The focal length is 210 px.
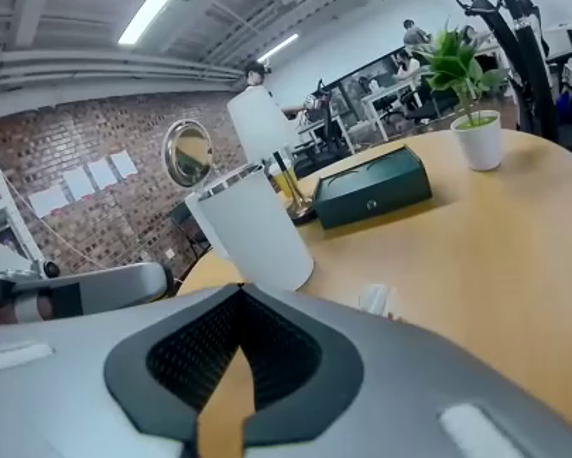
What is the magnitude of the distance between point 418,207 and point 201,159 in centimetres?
44.9

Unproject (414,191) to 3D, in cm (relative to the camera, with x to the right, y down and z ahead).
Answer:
(26.9, -6.7, 42.3)

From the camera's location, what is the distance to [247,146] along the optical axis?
51.1cm

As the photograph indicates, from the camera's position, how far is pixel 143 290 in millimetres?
117

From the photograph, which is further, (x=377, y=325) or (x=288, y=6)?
(x=288, y=6)

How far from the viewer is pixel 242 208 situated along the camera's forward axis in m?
0.331

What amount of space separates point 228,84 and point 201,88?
1.094m

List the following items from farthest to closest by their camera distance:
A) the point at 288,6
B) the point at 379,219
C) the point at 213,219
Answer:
the point at 288,6
the point at 379,219
the point at 213,219

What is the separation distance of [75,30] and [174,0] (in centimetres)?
117.3

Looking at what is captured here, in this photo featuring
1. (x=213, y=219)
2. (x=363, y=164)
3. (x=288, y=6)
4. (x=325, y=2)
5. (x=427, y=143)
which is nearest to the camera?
(x=213, y=219)

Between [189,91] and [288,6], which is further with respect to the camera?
[189,91]

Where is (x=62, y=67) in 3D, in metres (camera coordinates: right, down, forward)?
(-2.059, -1.429, 0.952)

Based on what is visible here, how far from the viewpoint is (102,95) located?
1.583 metres

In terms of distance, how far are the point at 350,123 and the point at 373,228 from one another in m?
5.466

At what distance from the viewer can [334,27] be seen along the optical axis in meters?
3.347

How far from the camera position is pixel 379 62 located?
12.253ft

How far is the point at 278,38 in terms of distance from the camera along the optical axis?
3.688m

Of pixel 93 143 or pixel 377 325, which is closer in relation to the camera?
pixel 377 325

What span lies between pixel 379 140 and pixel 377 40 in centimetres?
234.9

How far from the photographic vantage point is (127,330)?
0.062 meters

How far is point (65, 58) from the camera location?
0.956 metres

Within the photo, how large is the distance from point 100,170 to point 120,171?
0.746ft

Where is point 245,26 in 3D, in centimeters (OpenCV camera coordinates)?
(-50.9, -310.8, 236.4)
